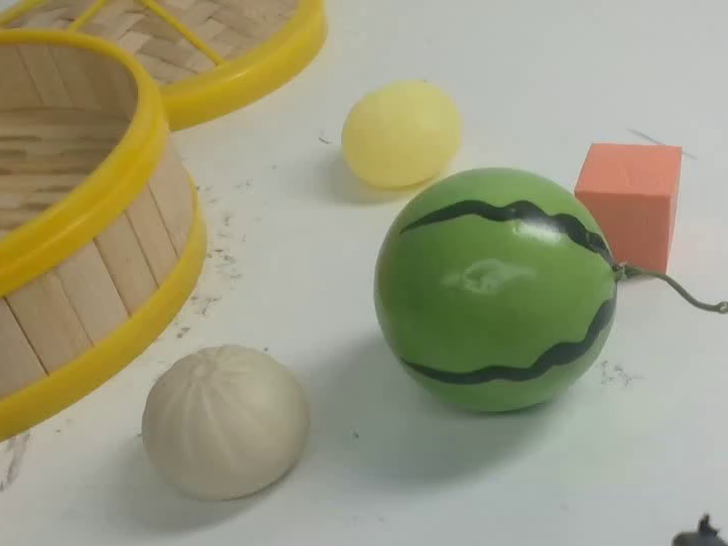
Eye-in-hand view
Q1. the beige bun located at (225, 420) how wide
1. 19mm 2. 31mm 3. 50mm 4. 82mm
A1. 3.

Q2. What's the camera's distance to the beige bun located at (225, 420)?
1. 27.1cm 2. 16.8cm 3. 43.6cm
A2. 1.

